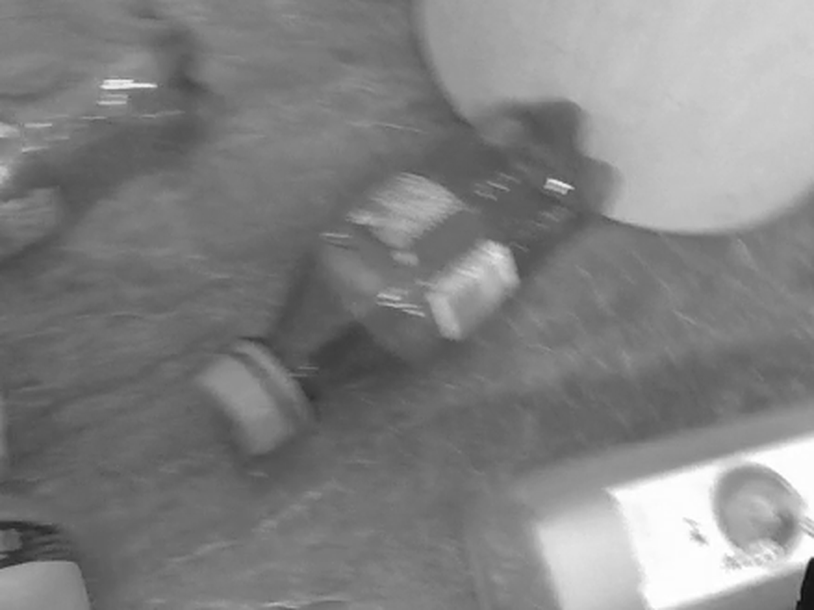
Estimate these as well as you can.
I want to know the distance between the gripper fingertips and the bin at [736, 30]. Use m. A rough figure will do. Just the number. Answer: 0.19
